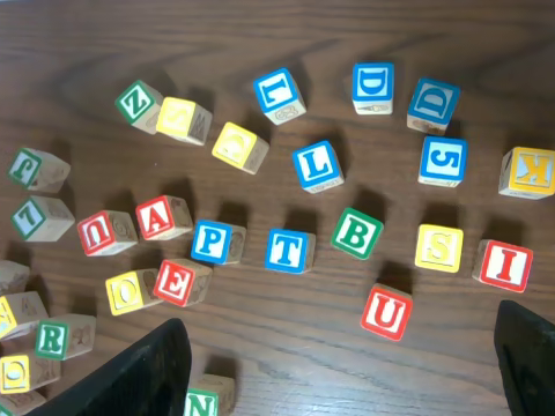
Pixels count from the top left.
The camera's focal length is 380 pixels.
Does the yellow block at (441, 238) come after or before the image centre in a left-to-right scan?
after
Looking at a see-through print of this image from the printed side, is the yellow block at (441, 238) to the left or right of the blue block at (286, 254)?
right
